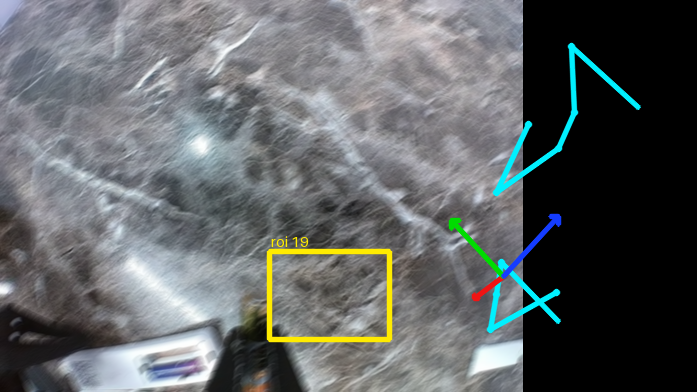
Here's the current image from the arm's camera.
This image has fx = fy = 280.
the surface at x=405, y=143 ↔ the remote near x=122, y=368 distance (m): 0.275
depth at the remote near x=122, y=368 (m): 0.172
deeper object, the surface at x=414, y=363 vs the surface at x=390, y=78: surface at x=390, y=78
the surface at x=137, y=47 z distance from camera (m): 0.229
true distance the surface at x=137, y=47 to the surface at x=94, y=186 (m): 0.140
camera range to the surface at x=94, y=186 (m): 0.217
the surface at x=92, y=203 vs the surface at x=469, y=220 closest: surface at x=469, y=220
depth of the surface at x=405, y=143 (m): 0.184
